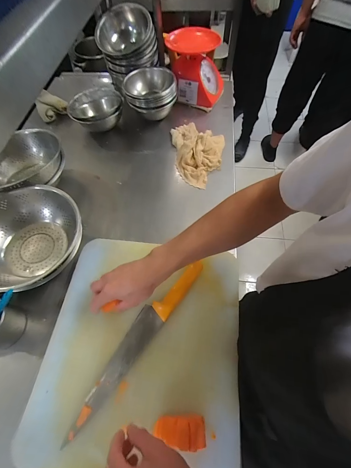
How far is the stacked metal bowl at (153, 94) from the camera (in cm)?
71.7
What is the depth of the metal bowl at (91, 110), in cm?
73.4
